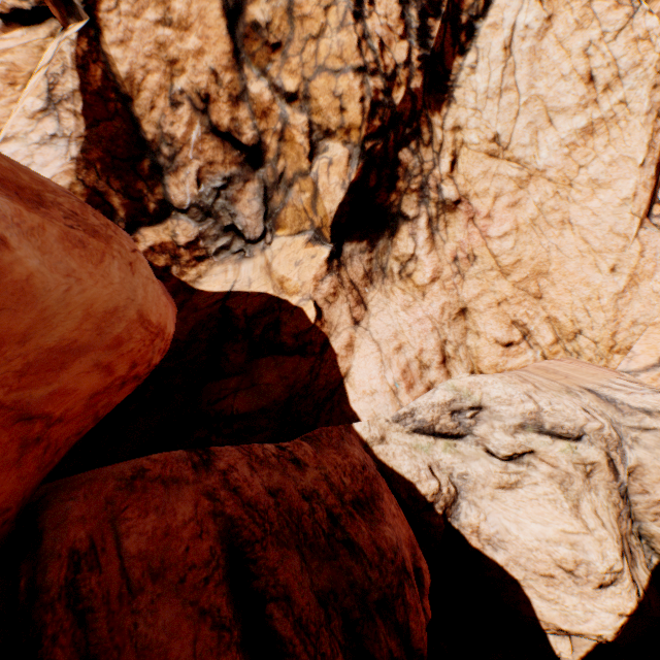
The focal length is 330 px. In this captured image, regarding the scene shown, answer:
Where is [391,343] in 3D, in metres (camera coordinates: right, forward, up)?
(2.20, 11.83, -0.50)

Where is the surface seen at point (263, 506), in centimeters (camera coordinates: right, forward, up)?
(-112, 557, -299)

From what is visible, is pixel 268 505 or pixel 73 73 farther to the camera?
pixel 73 73

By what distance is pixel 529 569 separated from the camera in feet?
26.9

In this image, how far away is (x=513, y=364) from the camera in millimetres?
12680

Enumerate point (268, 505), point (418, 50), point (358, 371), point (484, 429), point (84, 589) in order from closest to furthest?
point (84, 589)
point (268, 505)
point (484, 429)
point (358, 371)
point (418, 50)

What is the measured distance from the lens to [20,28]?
50.3ft

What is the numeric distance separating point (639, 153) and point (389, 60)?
1106 centimetres

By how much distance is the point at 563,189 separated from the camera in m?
13.6

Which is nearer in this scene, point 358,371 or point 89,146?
point 358,371

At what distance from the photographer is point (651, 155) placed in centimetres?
1373

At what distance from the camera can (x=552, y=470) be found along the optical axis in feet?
27.9

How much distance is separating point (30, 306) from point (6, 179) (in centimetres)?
152

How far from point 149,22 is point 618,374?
67.3 ft

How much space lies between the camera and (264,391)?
10164mm

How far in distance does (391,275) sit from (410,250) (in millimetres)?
1315

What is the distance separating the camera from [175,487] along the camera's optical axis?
573cm

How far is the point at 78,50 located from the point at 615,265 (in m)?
21.7

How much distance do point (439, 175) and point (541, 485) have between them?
36.8ft

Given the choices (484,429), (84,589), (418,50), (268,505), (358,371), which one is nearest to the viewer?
(84,589)

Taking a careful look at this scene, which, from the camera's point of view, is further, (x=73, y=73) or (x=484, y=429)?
(x=73, y=73)

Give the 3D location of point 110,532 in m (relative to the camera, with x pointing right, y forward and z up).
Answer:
(-3.22, 4.84, -2.97)

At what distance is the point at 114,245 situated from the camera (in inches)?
191
